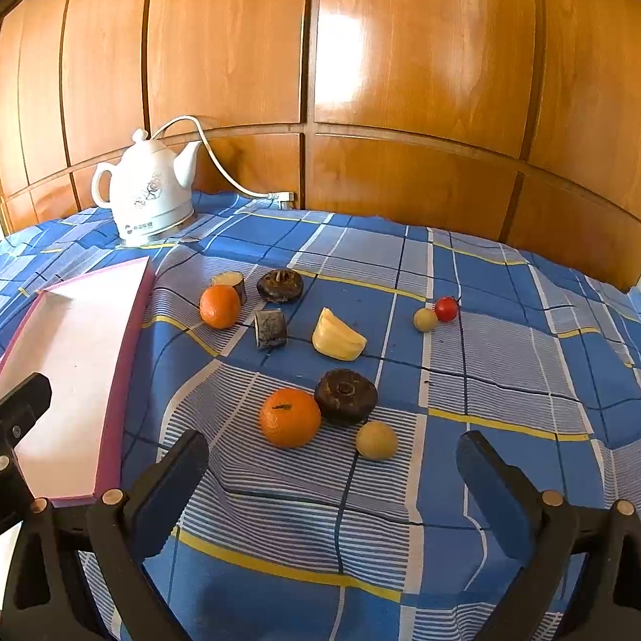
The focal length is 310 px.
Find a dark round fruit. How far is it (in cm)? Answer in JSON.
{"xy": [346, 394], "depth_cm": 20.8}
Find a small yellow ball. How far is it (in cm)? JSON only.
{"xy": [376, 440], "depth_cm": 18.6}
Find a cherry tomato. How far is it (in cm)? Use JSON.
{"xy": [447, 308], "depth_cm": 30.3}
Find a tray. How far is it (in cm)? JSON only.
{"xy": [84, 342], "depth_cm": 25.1}
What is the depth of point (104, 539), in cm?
4.4
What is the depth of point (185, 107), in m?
0.43
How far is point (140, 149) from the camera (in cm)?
35.3
